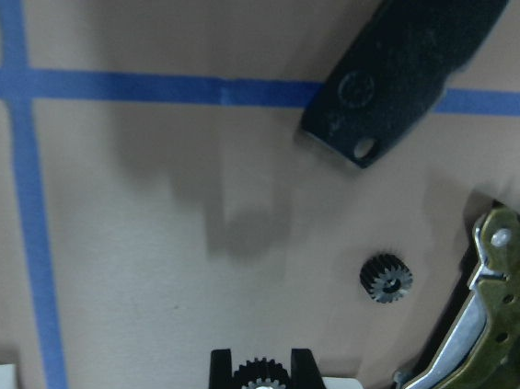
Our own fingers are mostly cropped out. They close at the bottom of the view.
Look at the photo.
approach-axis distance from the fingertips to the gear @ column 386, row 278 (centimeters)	3.9
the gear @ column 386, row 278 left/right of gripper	right
